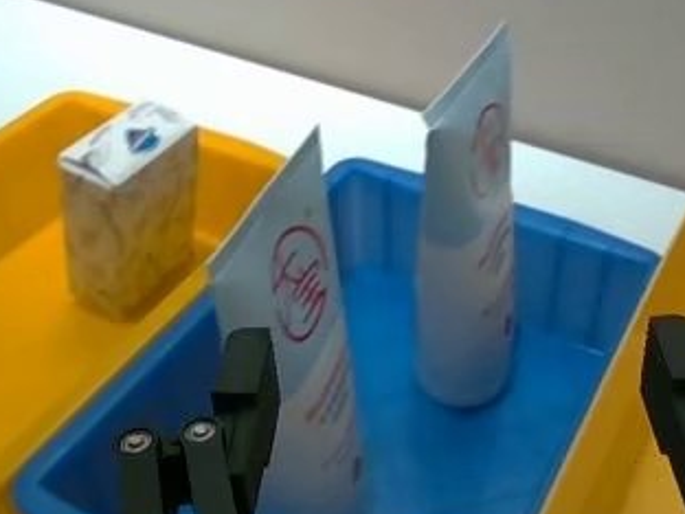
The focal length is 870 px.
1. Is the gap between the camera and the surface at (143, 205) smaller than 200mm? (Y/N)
N
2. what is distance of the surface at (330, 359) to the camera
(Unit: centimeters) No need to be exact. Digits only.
29
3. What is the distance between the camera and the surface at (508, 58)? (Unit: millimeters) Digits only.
324
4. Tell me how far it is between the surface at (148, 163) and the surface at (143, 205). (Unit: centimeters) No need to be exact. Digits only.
2
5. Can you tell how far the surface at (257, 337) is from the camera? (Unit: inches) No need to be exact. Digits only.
7
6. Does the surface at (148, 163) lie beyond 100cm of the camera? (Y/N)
N
